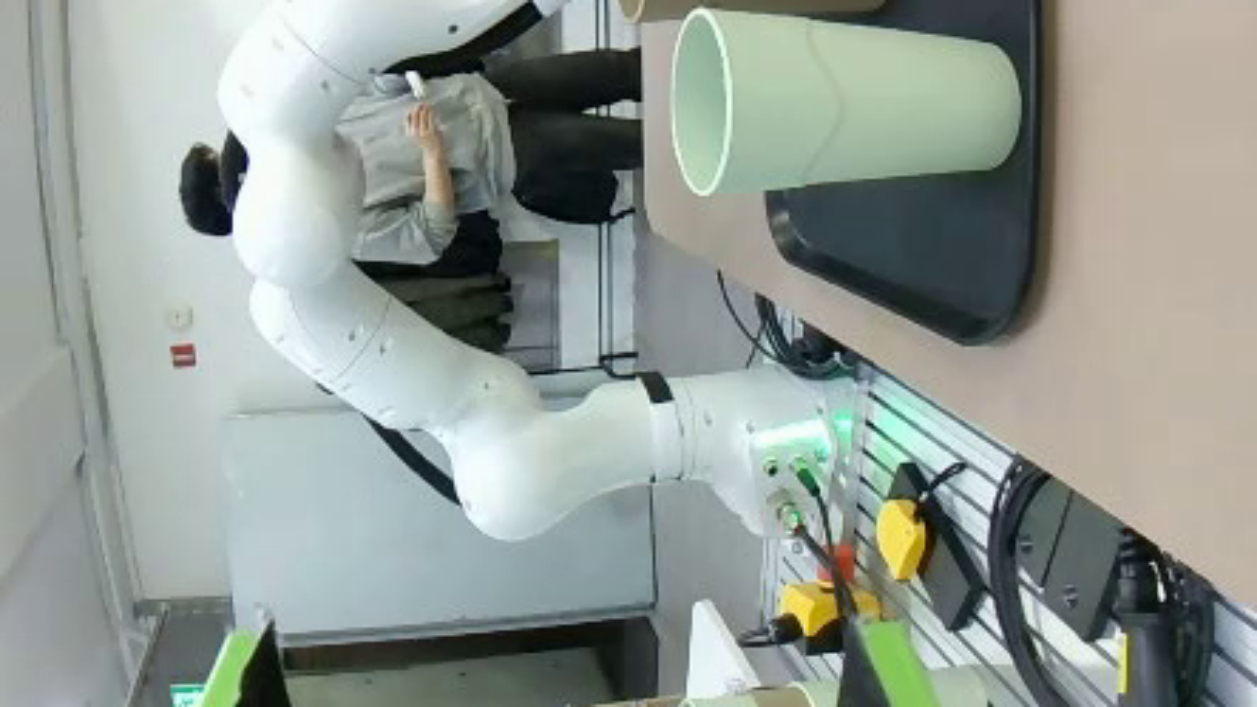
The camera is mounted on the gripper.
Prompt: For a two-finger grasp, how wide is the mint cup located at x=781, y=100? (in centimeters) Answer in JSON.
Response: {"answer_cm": 7.1}

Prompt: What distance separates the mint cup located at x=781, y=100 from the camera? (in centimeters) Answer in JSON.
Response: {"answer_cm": 42.7}

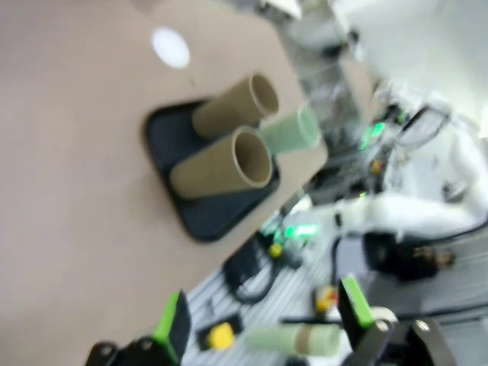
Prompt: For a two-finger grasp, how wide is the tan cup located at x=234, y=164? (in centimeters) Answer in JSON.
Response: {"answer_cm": 7.6}

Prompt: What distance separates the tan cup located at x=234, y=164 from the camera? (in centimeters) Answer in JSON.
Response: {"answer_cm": 36.5}

